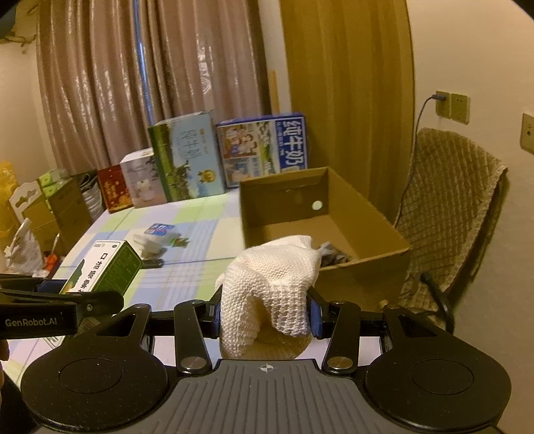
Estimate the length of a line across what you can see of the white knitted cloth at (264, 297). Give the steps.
Real span ≈ 3.8 cm
Opposite edges: (221, 297), (305, 297)
Span in the image = 305 − 221 = 84 px
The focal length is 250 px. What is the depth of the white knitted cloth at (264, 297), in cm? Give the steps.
Distance = focal length × real span / span in the image = 250 × 3.8 / 84 = 11.3 cm
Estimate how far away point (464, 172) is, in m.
0.53
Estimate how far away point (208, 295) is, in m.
0.44
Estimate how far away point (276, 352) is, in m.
0.12
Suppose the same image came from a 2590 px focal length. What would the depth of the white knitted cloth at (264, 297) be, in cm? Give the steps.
Distance = focal length × real span / span in the image = 2590 × 3.8 / 84 = 117.2 cm
